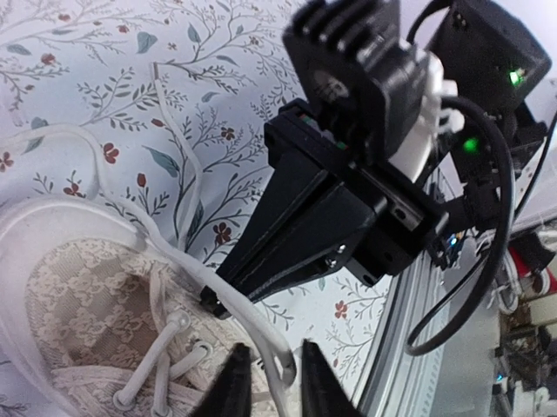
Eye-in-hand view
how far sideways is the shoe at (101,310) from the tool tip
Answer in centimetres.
Probably 7.7 cm left.
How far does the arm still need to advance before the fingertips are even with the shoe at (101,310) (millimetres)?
Still 16 mm.
